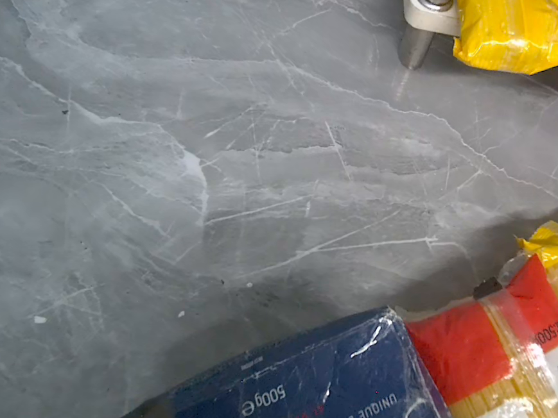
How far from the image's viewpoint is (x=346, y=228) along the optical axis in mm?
298

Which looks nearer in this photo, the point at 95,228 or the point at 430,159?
the point at 95,228

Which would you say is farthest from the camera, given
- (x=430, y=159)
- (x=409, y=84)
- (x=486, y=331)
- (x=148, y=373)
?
(x=409, y=84)

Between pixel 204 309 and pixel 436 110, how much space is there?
226mm

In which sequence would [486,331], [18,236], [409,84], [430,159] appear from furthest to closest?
[409,84]
[430,159]
[18,236]
[486,331]

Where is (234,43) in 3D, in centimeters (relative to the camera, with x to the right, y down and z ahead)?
(-3.3, -12.5, 35.9)

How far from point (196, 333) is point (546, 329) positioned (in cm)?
19.5

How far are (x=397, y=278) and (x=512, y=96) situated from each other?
203 mm

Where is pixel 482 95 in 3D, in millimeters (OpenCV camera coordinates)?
(180, -95, 349)

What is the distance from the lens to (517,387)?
0.199 meters

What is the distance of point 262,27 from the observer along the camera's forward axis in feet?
1.207

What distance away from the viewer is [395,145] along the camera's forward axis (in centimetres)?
32.5

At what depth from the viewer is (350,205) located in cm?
30.5

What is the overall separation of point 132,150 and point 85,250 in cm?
6.6

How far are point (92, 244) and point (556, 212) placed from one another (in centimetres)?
32.4

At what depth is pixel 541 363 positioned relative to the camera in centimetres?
19.8

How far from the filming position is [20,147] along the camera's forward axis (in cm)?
31.8

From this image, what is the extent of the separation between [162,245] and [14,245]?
76 millimetres

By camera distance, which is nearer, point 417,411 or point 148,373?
point 417,411

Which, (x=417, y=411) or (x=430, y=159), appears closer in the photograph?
(x=417, y=411)

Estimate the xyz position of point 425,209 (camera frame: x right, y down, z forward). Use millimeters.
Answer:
(108, 1, 304)

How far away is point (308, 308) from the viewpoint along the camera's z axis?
0.909 feet

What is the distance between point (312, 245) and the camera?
0.293 metres
